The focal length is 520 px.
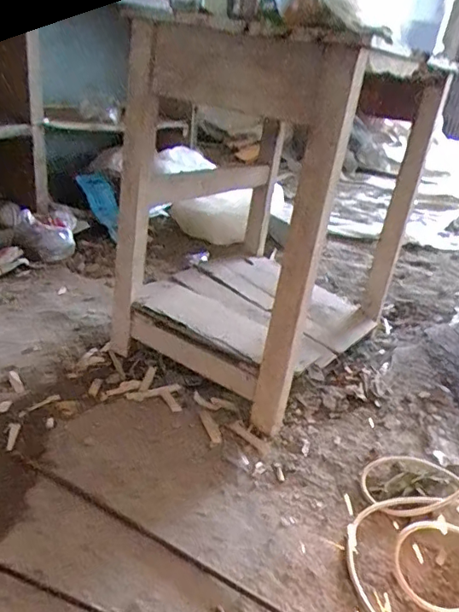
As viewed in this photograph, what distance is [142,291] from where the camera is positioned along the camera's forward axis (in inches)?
49.39

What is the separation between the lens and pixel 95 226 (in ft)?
5.882

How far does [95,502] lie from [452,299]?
1.362 meters

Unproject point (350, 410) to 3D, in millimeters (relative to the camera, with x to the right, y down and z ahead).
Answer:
(262, 228, 1125)

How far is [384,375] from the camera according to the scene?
1.272m

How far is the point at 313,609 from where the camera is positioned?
715mm

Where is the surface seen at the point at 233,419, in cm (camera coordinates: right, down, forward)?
(0.8, 22.9, 104.6)

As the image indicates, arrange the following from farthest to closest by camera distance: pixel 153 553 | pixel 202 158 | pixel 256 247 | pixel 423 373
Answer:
1. pixel 202 158
2. pixel 256 247
3. pixel 423 373
4. pixel 153 553

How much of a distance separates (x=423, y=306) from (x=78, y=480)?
48.33 inches

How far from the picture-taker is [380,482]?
0.930 metres

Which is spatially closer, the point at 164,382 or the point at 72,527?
the point at 72,527

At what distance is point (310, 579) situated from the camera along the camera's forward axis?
0.754 meters

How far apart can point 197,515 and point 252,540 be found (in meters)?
0.097

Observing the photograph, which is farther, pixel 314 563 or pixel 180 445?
pixel 180 445

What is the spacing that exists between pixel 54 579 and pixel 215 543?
0.233 m

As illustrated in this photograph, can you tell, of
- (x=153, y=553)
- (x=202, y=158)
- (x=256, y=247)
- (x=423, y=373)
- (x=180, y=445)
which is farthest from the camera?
(x=202, y=158)

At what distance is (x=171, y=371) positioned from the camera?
3.822 feet

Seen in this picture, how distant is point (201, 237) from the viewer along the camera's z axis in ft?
6.803

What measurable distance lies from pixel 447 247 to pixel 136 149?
1.869 m

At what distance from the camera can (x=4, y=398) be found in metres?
1.042

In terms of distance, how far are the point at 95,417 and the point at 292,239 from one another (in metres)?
0.529

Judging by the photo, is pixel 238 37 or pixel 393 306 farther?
pixel 393 306

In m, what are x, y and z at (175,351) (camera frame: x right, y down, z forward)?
(-0.121, 0.101, 1.154)
